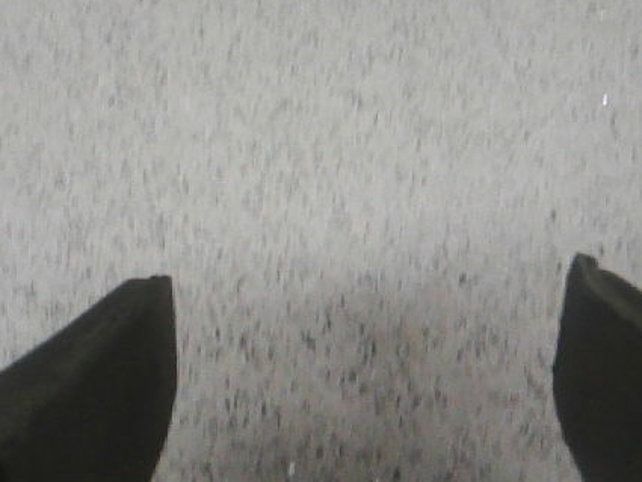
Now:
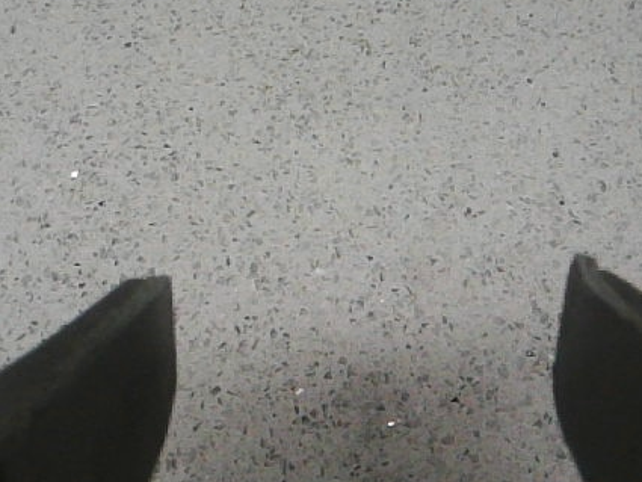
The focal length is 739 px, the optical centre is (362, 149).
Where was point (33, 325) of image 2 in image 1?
hidden
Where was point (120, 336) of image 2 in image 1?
on the gripper
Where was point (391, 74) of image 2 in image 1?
[384, 130]
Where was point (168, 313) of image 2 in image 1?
on the gripper
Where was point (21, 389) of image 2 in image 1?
on the gripper
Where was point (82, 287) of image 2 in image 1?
hidden
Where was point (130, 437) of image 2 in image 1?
on the gripper
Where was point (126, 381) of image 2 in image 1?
on the gripper
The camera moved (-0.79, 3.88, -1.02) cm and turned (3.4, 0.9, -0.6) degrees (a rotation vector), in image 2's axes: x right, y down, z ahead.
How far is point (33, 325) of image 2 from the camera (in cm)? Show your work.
Same point in image 1: hidden, so can't triangulate
Estimated depth ≈ 24.5 cm
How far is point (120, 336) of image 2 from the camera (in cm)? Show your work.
Same point in image 1: it moves with the camera, so can't triangulate
Estimated depth ≈ 9.3 cm
